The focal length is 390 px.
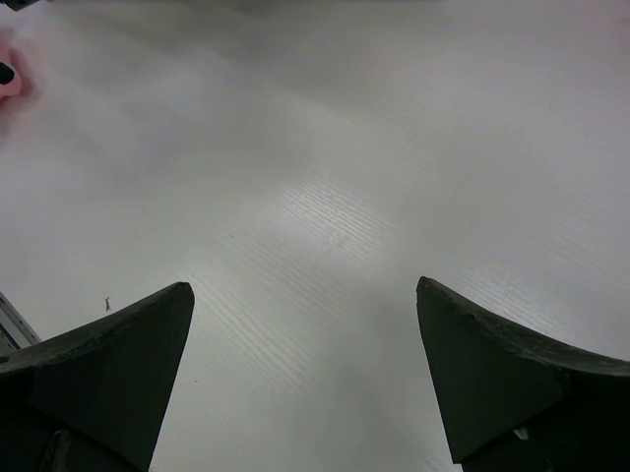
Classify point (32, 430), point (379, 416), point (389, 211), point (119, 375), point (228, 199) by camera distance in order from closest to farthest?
point (32, 430)
point (119, 375)
point (379, 416)
point (389, 211)
point (228, 199)

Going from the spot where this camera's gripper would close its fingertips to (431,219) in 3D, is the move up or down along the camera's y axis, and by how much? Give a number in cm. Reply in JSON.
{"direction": "up", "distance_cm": 3.3}

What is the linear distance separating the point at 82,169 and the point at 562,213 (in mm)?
432

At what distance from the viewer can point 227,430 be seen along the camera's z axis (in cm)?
29.9

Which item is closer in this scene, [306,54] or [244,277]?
[244,277]

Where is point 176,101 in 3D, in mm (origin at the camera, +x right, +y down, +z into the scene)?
(-136, -133, 376)

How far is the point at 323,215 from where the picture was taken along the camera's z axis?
0.311 metres

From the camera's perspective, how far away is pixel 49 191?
40.2 centimetres

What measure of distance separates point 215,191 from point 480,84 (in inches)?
9.21

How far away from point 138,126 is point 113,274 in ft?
0.486

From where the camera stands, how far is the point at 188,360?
1.048 feet

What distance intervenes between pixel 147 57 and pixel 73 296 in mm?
251

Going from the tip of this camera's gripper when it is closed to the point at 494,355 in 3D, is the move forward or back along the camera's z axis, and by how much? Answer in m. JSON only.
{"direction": "back", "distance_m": 0.066}

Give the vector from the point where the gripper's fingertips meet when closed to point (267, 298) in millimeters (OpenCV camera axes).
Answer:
(-34, 28, 161)

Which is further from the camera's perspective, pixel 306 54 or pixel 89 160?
pixel 89 160

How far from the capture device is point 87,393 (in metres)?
0.081

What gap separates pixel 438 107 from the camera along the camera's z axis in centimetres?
30.2

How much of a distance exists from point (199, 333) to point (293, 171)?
0.512ft

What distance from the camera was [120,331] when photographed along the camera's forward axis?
0.311ft

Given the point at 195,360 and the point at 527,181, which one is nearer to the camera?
the point at 527,181

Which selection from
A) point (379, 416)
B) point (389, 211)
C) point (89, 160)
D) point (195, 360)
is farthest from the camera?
point (89, 160)

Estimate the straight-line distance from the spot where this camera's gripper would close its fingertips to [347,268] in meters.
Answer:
0.151

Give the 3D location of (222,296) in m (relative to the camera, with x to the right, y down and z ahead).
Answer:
(-0.078, 0.048, 0.322)

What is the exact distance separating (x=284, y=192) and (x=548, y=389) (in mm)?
276

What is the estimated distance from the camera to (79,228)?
380 millimetres

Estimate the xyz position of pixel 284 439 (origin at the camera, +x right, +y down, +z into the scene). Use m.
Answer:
(-0.024, 0.148, 0.285)

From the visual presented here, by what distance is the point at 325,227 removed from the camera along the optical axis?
1.012 ft
